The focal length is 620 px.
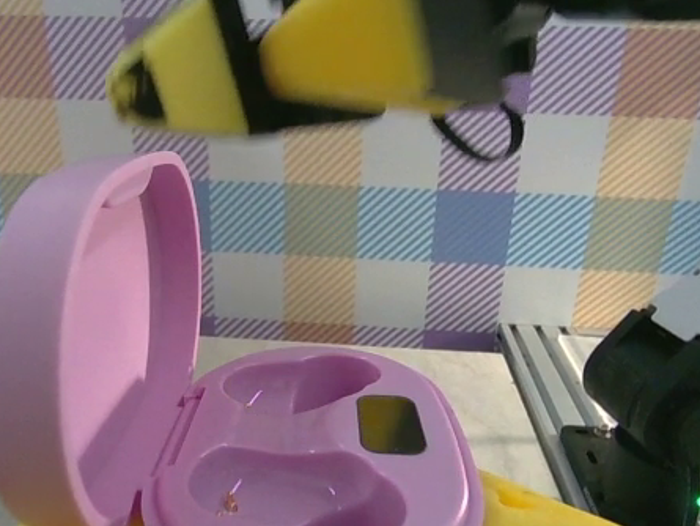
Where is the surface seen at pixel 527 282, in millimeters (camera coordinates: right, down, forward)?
(211, 24, 749)

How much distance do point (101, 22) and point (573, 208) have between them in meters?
0.562

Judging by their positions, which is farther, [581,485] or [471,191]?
[471,191]

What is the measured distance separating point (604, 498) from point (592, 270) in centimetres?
33.7

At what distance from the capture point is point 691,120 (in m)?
0.678

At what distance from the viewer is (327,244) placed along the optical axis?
740mm

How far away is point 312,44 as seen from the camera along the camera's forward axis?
153 mm

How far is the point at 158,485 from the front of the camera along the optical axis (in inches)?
3.04

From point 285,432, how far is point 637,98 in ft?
2.267

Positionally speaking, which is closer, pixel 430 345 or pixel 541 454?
pixel 541 454

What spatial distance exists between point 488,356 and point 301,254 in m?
0.246

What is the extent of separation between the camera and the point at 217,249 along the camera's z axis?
0.747 meters

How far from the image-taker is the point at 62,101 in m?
0.689

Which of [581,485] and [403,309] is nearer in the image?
[581,485]

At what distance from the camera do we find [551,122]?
2.241 feet

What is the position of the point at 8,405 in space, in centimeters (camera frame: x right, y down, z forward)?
(-3.6, 1.5, 6.2)

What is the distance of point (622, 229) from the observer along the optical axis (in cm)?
72.3
